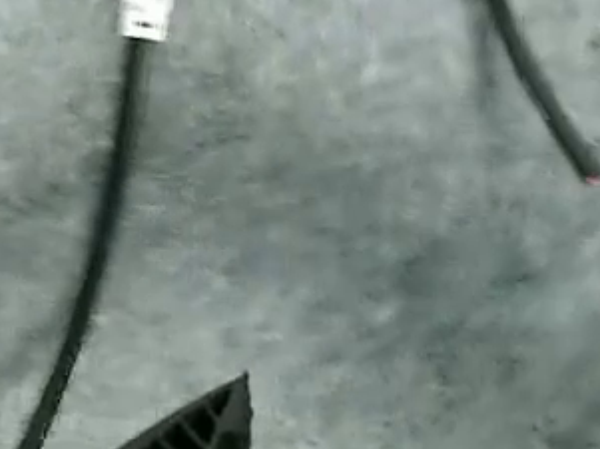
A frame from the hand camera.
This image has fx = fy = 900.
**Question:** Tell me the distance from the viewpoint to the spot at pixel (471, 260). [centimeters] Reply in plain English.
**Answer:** The spot at pixel (471, 260) appears at a camera distance of 21 centimeters.

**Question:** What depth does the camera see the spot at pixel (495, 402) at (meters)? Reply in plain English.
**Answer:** The camera is separated from the spot at pixel (495, 402) by 0.21 meters.

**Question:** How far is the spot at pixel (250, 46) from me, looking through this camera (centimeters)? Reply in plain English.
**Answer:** From where the picture was taken, the spot at pixel (250, 46) is about 22 centimeters away.

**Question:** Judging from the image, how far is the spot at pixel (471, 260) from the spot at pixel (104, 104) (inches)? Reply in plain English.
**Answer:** The distance from the spot at pixel (471, 260) to the spot at pixel (104, 104) is 4 inches.

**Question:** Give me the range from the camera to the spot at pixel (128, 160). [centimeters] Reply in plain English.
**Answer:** In camera coordinates, the spot at pixel (128, 160) has a depth of 23 centimeters.

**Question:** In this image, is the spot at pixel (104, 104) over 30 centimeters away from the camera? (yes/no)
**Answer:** no

